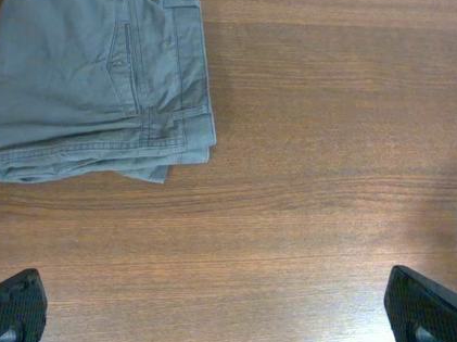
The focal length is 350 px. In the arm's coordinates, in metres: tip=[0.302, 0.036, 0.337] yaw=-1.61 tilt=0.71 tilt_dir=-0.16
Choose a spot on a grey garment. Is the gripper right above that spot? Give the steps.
Grey garment: pixel (98, 106)
Spot straight below the gripper: (187, 259)
Gap right in the picture ~ -0.116 m
Gap up in the picture ~ 0.183 m
Picture right, in the arm's axes = (cos(yaw), sin(yaw)) = (cos(-1.61), sin(-1.61)) = (-0.039, -0.999)
Picture up, in the arm's axes = (-sin(yaw), cos(yaw)) = (0.999, -0.039)
Move = gap right * picture right + gap up * picture up = -0.116 * (-0.039, -0.999) + 0.183 * (0.999, -0.039) = (0.187, 0.109) m
Goal = tip + move = (0.302, 0.036) + (0.187, 0.109) = (0.489, 0.145) m
Length of the move = sqrt(0.187**2 + 0.109**2) = 0.216 m
Lined up (within 0.02 m)? 0.216 >= 0.02, so no
